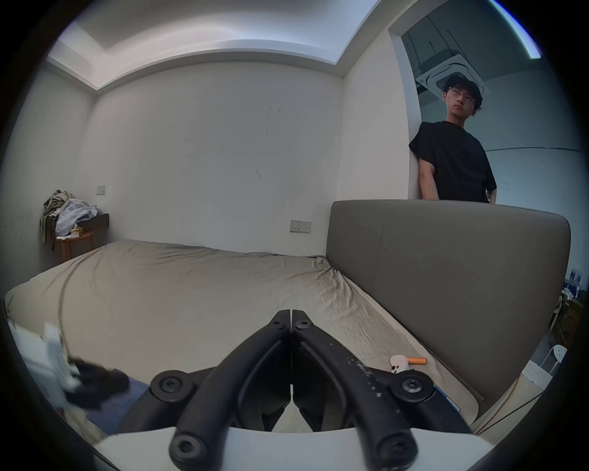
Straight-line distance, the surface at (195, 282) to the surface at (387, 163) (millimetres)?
The distance is about 1179 mm.

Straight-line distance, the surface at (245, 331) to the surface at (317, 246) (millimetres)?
The distance is about 1093 mm.

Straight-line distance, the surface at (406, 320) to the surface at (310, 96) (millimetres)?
The distance is about 1806 mm.

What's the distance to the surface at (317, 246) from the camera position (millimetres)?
Estimated at 1514 mm.

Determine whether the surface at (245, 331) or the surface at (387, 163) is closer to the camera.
The surface at (245, 331).

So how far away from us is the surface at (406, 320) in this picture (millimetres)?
About 528 mm from the camera.

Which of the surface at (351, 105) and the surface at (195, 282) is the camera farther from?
It would be the surface at (351, 105).

